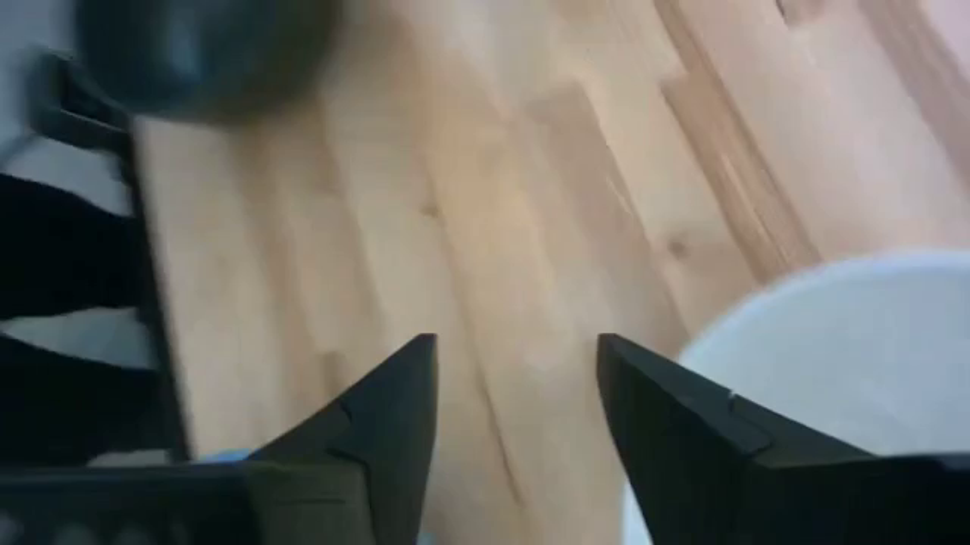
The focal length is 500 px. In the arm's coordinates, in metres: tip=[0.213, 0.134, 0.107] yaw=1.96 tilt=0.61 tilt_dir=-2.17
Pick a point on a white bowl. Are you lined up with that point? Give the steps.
White bowl: pixel (849, 364)
Going straight down, the gripper lands at: (602, 346)
Gap right in the picture ≈ 0.090 m
Gap up in the picture ≈ -0.007 m
Picture right, in the arm's axes = (cos(yaw), sin(yaw)) = (cos(1.96), sin(1.96)) = (-0.379, 0.925)
Picture up, in the arm's axes = (-sin(yaw), cos(yaw)) = (-0.925, -0.379)
Move = gap right × picture right + gap up × picture up = 0.090 × (-0.379, 0.925) + (-0.007) × (-0.925, -0.379) = (-0.028, 0.086) m
Target = tip + move = (0.213, 0.134) + (-0.028, 0.086) = (0.185, 0.220) m
Distance to move = √((-0.028)² + 0.086²) = 0.090 m
Lined up (within 0.02 m)? 0.090 ≥ 0.02, so no
